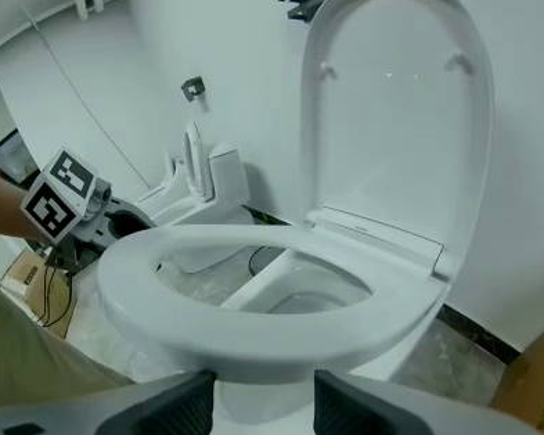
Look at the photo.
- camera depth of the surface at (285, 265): 0.490 m
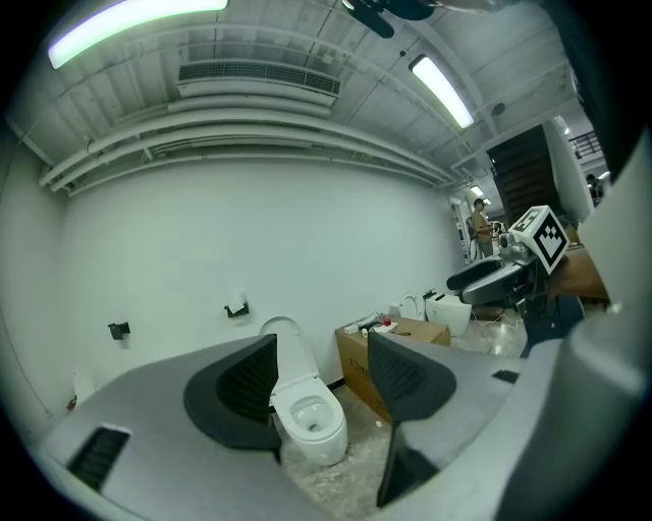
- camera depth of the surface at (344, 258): 1.621 m
